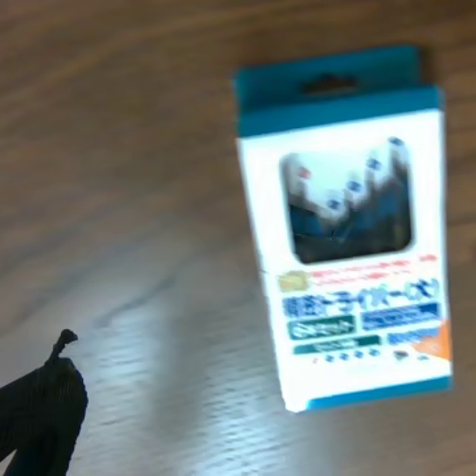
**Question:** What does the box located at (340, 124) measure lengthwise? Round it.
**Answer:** 15 centimeters.

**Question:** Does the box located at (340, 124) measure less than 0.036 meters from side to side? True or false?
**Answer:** False.

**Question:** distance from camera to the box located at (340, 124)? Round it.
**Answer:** 16 centimeters.

